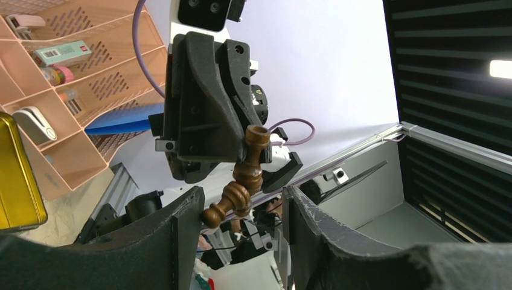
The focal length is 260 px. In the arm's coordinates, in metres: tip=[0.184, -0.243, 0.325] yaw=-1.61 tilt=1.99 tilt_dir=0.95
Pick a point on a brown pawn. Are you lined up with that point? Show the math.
Brown pawn: pixel (235, 199)
Spot straight below the gripper: (246, 191)
Gap right in the picture ≈ 0.002 m
Gap up in the picture ≈ -0.004 m
Picture right, in the arm's axes = (cos(yaw), sin(yaw)) = (cos(-1.61), sin(-1.61)) = (-0.039, -0.999)
Picture up, in the arm's axes = (-sin(yaw), cos(yaw)) = (0.999, -0.039)
Move = gap right · picture right + gap up · picture up = 0.002 · (-0.039, -0.999) + (-0.004) · (0.999, -0.039) = (-0.004, -0.002) m
Goal = tip + move = (0.184, -0.243) + (-0.004, -0.002) = (0.180, -0.245) m
Distance to move = √((-0.004)² + (-0.002)²) = 0.004 m
Lined up (within 0.02 m)? 0.004 < 0.02, so yes
